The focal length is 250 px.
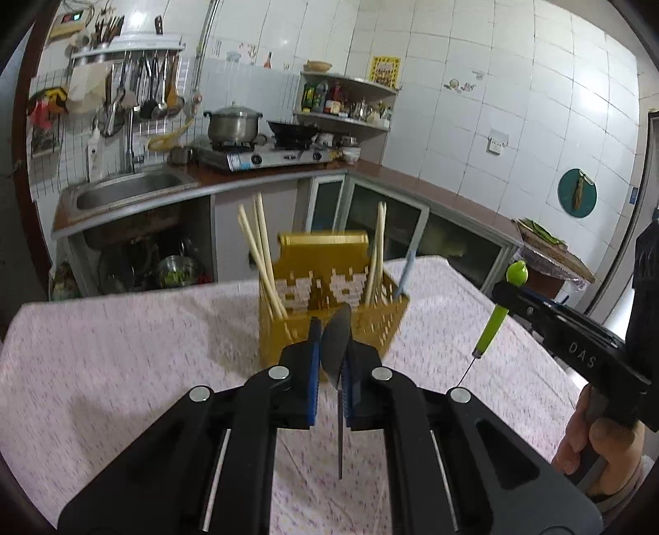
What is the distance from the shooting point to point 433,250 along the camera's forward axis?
1407 mm

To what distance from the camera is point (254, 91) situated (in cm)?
129.5

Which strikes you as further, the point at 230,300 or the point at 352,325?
the point at 230,300

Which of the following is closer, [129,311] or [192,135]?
[129,311]

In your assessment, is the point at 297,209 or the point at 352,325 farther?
the point at 297,209

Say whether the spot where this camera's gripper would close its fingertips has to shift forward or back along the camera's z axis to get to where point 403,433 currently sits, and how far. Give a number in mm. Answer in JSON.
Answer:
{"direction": "back", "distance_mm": 78}

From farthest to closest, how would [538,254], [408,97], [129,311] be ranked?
[408,97]
[538,254]
[129,311]

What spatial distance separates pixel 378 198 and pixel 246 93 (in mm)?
1062

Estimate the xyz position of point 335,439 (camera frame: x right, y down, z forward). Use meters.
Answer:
(0.007, 0.196, 0.233)

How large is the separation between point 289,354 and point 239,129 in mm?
1162

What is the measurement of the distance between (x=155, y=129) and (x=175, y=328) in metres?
1.159

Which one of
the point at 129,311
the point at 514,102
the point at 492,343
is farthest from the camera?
the point at 514,102

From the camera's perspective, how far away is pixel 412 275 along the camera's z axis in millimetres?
558

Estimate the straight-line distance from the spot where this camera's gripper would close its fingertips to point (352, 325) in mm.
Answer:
127

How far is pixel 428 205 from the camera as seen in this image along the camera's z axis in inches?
50.24

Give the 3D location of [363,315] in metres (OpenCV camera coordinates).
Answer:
(0.034, 0.053, 0.249)

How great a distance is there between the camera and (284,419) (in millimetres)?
65

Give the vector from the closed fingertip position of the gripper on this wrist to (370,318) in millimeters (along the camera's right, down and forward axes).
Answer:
(43, 23, 126)

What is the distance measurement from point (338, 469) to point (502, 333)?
0.418 meters

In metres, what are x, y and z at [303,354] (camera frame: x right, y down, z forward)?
(-0.010, 0.035, 0.092)

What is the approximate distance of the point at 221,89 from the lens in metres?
1.111

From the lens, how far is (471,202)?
152.7cm

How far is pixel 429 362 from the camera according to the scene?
0.348 metres

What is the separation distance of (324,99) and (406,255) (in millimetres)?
1241

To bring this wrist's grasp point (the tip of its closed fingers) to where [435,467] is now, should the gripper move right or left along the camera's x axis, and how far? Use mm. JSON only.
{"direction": "right", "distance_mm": 25}

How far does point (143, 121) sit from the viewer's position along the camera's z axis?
815 millimetres

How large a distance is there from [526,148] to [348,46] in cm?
167.4
